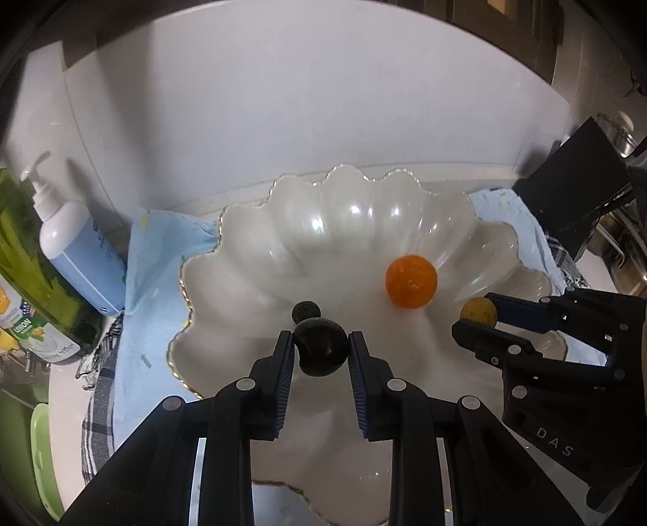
Let me know the depth of the dark fruit. Report lengths in millimeters.
roughly 109 mm

How much jaw opening does the dark fruit require, in millimeters?
roughly 24 mm

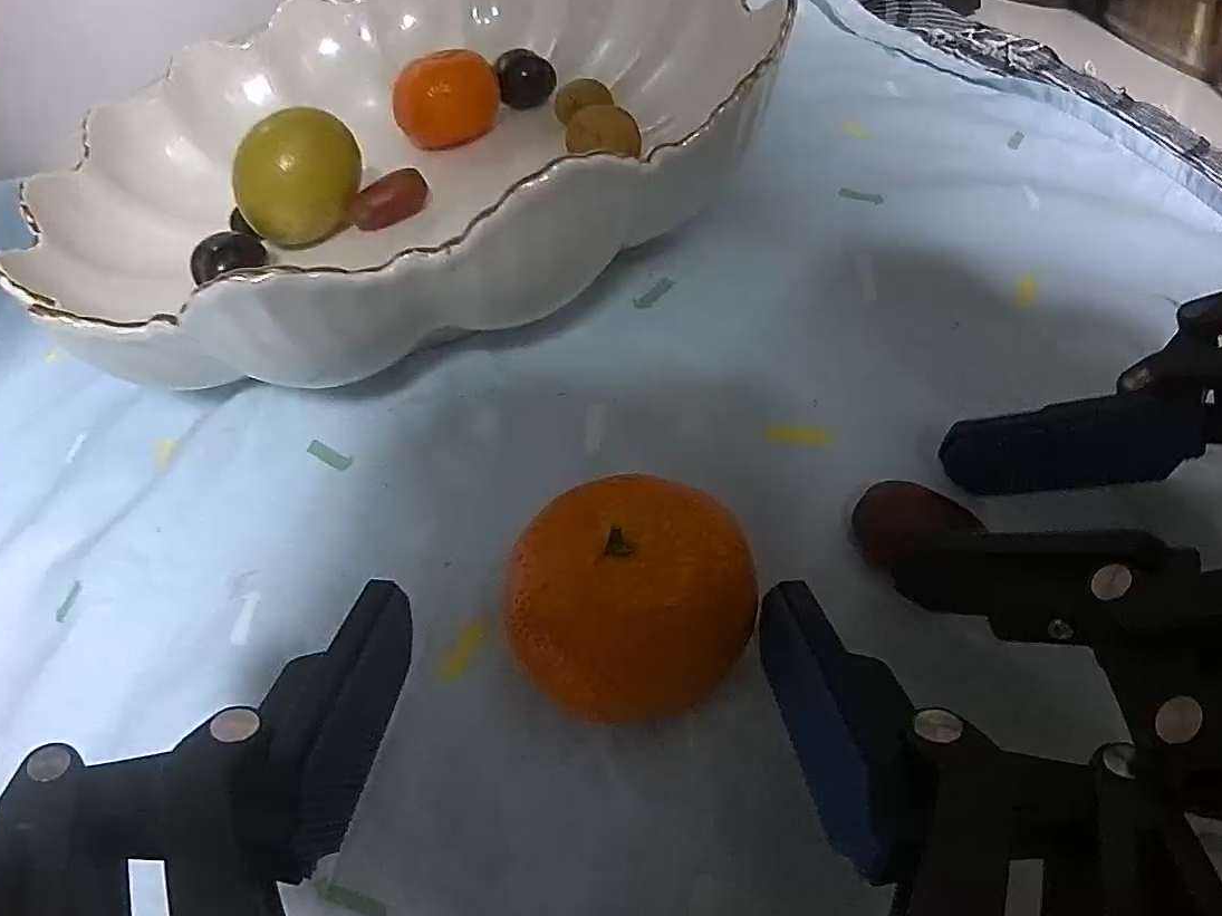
Let me know the depth of the light blue cloth. Report lengths in millimeters.
roughly 194 mm

